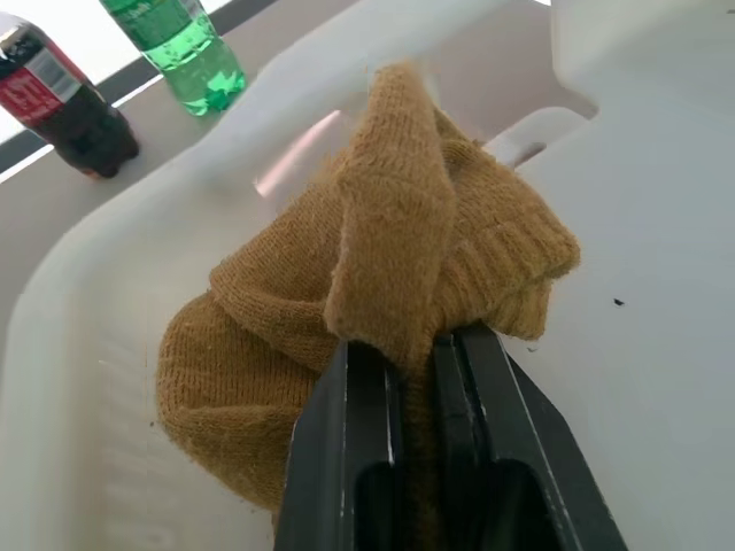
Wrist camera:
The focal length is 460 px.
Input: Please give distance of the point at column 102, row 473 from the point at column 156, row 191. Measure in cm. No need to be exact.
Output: 8
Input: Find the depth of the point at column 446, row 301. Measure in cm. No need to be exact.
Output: 7
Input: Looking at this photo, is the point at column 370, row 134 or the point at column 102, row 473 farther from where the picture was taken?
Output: point at column 102, row 473
